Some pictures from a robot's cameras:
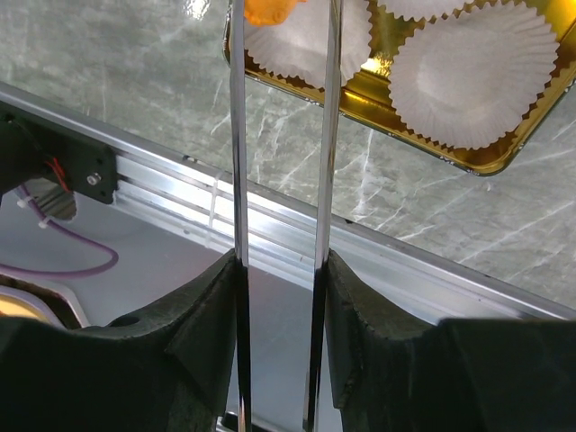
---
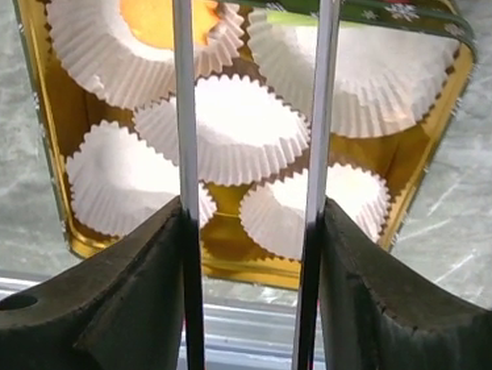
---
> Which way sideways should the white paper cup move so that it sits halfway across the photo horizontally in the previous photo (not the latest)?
Left.
